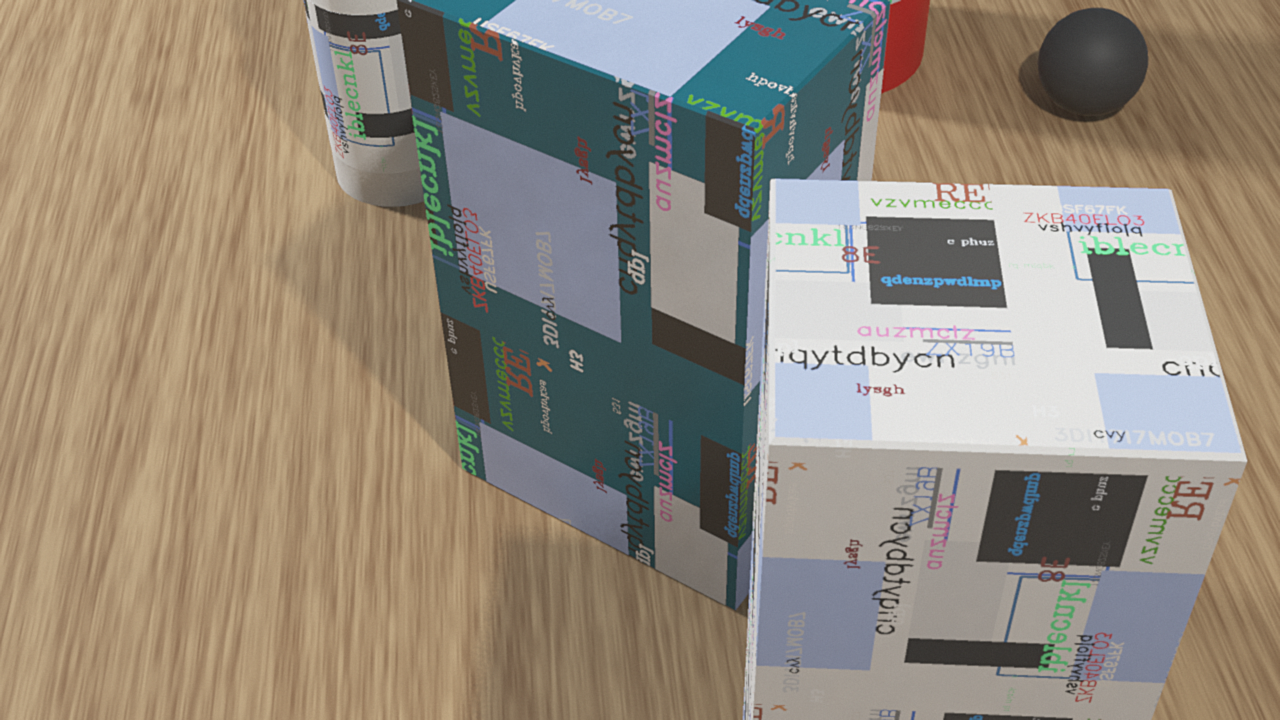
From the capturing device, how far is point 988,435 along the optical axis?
0.745 feet

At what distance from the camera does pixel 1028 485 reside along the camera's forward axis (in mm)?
230

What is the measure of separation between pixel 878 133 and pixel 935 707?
36.2 cm

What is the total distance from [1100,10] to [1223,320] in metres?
0.133

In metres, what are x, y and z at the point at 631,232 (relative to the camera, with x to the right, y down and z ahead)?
(-0.002, -0.030, 0.370)

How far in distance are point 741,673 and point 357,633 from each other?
106mm

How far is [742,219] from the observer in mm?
347

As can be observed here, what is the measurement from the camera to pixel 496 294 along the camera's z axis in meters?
0.416

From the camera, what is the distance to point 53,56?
646 mm

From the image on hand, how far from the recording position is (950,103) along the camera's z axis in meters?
0.613

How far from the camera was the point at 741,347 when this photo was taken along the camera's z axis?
1.223 ft

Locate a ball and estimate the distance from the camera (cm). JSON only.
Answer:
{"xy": [1093, 61], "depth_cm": 57.7}

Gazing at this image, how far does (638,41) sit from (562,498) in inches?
6.08

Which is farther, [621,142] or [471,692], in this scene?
[471,692]

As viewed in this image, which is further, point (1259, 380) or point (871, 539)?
point (1259, 380)

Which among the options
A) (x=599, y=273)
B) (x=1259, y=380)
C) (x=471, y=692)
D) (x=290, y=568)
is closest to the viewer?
(x=599, y=273)

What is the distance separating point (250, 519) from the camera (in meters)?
0.470

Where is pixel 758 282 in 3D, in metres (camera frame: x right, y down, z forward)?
(0.027, -0.018, 0.362)
